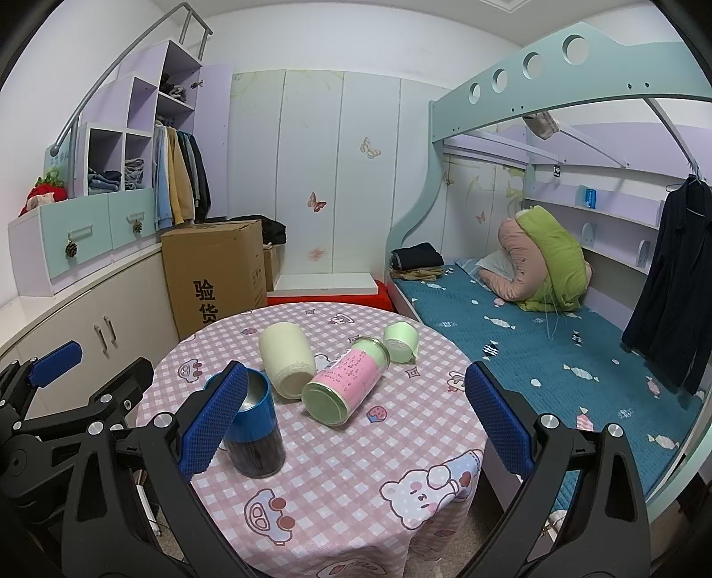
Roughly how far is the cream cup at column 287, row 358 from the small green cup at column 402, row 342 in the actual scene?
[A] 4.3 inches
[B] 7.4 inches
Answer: B
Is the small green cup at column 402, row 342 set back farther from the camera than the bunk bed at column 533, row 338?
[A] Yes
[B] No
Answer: B
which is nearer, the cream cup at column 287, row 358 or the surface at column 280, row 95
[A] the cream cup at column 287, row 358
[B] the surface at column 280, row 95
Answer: A
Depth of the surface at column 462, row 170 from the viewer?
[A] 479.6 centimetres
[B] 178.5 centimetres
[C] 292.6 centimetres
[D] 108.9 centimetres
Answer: B
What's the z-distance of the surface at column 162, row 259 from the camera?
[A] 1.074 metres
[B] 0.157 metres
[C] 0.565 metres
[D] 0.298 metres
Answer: A
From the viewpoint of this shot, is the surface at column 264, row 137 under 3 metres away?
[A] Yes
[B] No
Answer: A
